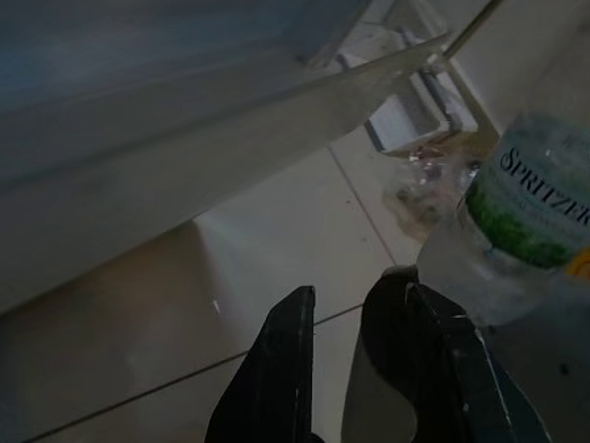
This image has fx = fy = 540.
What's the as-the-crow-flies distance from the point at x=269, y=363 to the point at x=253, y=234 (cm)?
69.0 cm.
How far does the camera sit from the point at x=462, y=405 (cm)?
7.2 cm.
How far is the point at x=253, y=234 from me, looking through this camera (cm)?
77.2 cm.
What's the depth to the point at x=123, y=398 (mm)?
583 mm.
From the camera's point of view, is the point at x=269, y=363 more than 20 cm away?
No.
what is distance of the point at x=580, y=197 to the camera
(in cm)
17.2 cm.
